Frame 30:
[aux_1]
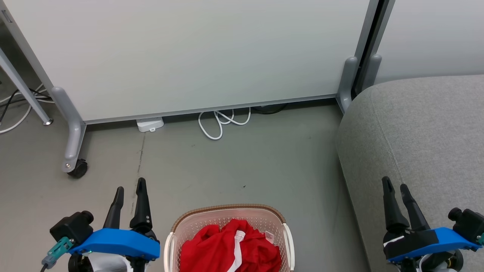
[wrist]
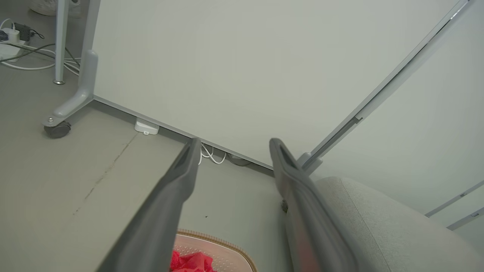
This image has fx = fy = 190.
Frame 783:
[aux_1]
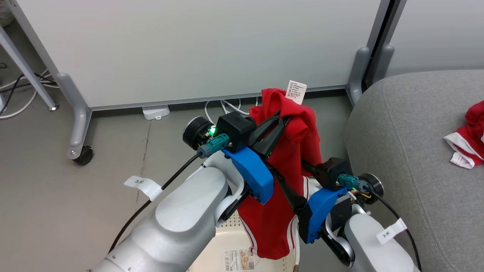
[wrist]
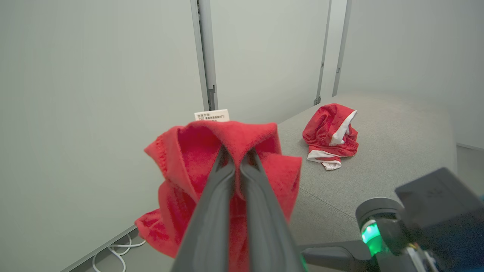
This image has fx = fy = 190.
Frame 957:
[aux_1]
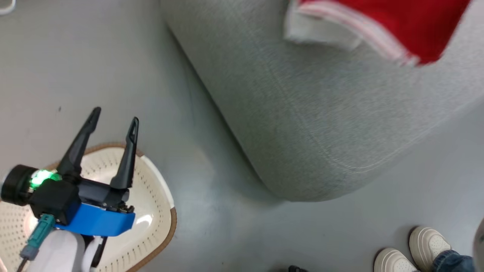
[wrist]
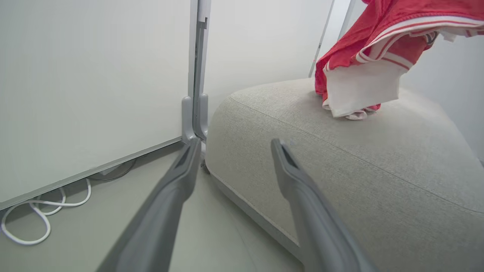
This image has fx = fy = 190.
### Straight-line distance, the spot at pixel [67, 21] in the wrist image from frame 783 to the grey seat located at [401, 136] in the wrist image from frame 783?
About 955mm.

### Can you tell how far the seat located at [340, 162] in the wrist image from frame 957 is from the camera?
About 289mm.

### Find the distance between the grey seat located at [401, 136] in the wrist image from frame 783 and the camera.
About 566mm.

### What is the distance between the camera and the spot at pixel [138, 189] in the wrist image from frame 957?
About 562mm.

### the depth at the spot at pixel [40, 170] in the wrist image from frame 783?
About 427mm.

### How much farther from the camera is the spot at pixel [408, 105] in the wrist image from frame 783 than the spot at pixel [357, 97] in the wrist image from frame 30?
110mm.

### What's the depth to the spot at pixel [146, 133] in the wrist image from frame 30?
About 764mm.

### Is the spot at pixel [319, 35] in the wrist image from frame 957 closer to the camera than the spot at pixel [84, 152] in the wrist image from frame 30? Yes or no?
No.

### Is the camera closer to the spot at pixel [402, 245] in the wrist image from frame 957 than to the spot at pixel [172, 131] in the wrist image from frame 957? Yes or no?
Yes.

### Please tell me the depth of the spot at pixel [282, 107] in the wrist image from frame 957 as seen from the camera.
About 384mm.

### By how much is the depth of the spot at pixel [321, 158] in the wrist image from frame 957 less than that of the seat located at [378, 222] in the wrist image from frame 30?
174mm.

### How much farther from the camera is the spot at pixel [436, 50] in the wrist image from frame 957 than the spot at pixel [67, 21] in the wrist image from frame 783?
485mm.

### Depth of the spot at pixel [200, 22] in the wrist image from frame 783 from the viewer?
About 642mm.

